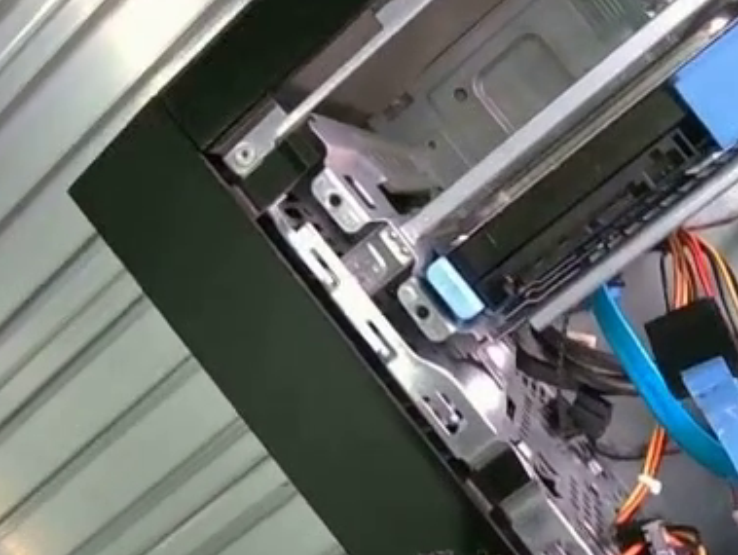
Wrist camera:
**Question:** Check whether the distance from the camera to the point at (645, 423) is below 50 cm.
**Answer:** Yes.

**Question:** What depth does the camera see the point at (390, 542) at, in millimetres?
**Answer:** 188

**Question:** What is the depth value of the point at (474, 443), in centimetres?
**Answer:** 18.5

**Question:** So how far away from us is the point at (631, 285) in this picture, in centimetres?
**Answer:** 32.4

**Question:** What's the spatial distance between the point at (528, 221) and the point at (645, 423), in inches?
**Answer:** 7.0

